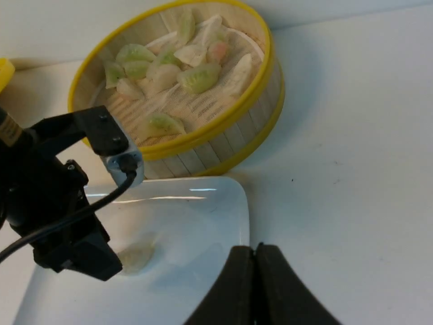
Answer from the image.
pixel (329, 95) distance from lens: 46.7 cm
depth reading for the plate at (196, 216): 42.7 cm
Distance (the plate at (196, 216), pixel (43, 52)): 42.7 cm
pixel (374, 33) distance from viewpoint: 50.0 cm
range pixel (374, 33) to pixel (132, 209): 35.9 cm
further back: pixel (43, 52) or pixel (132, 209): Pixel (43, 52)
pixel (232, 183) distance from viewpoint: 41.5 cm
